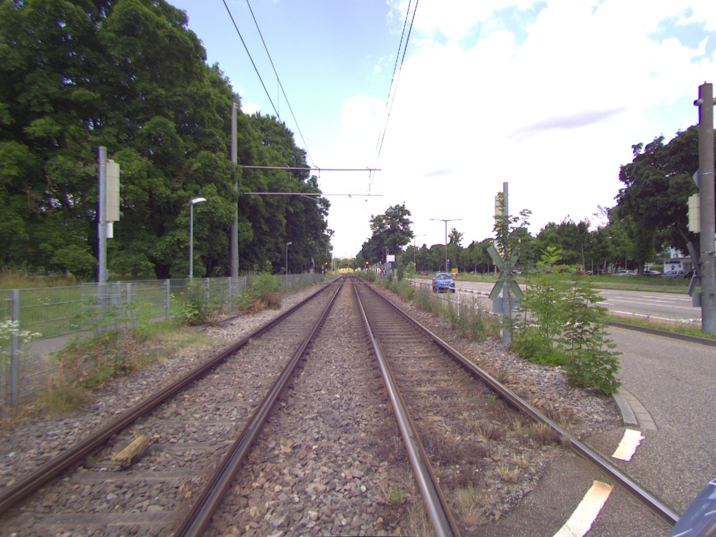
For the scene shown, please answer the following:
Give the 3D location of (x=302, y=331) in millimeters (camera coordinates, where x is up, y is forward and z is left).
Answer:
(-1720, 12723, 1590)

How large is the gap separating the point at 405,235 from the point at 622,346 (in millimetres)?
63354

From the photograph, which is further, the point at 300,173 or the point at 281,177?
the point at 300,173

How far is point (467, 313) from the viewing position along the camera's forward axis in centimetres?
1037

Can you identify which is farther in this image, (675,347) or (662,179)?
(662,179)

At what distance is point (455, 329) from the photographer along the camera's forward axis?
11.9 m

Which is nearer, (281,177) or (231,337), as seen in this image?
(231,337)

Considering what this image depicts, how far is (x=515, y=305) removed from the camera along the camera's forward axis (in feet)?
32.6

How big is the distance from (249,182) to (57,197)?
42.6 feet

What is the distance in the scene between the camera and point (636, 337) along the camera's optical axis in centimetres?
1052

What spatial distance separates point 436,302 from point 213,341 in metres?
7.89

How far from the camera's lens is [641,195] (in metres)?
38.3

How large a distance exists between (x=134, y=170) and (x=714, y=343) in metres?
20.6

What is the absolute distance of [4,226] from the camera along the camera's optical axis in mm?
17738

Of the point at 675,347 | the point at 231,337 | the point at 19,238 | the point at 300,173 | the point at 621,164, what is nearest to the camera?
the point at 675,347

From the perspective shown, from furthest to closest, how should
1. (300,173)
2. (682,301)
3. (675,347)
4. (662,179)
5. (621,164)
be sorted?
(300,173) > (621,164) > (662,179) > (682,301) > (675,347)

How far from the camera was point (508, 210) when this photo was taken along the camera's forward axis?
9.81m

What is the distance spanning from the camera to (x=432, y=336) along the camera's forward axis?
1043 cm

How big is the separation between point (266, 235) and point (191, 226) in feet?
65.0

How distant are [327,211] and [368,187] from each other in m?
33.8

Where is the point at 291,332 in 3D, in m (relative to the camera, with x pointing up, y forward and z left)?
(-1.72, 12.45, 1.85)

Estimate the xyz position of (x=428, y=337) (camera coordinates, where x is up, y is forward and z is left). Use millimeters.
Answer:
(-1610, 10785, -1729)

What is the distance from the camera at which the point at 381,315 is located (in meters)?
16.7
